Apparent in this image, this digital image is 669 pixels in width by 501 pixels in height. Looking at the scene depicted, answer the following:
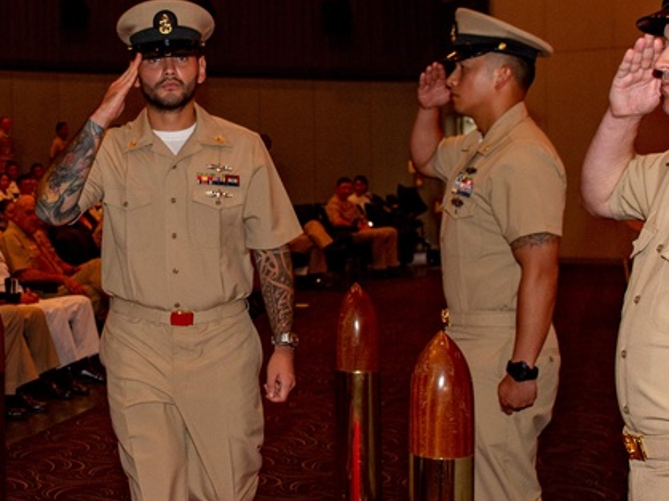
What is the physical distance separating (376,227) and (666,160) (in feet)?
49.9

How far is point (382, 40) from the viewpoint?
19.3m

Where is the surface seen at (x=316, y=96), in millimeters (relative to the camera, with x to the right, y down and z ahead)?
(-314, -2572, 19681)

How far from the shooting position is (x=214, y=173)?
11.4 ft

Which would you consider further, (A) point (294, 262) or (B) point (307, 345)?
(A) point (294, 262)

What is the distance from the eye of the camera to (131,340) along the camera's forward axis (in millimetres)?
3335

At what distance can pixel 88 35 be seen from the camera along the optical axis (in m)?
18.5

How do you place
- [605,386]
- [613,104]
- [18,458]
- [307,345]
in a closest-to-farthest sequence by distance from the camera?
[613,104]
[18,458]
[605,386]
[307,345]

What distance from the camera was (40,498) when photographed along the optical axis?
5299mm

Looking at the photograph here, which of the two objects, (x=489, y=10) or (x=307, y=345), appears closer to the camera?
(x=307, y=345)

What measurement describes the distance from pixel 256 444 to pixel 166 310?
48cm

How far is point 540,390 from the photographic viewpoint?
11.2 feet

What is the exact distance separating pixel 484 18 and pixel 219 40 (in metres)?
15.7

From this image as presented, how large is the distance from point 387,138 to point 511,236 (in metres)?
16.8

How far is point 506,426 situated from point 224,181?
109 cm

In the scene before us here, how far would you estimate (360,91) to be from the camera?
19874 millimetres

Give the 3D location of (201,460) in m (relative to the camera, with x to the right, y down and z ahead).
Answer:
(-0.39, 0.61, 3.36)

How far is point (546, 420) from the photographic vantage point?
348 cm

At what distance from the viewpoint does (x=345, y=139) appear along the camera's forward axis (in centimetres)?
1988

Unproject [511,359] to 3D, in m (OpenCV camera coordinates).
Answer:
(0.49, 0.31, 3.34)

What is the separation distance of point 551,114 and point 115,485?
10.7 meters

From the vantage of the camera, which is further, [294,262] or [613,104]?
[294,262]

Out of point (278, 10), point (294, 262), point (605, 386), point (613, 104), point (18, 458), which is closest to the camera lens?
point (613, 104)
